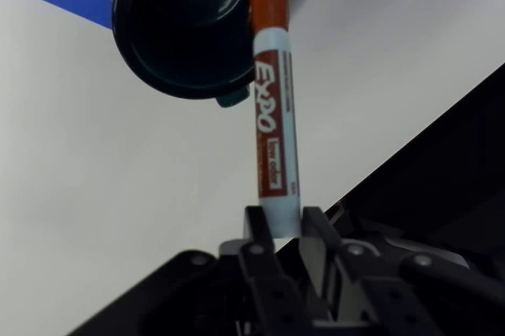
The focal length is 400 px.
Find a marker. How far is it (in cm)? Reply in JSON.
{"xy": [275, 113], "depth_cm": 17.5}
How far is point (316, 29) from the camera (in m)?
0.345
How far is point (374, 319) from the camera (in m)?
0.091
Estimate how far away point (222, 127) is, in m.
0.423
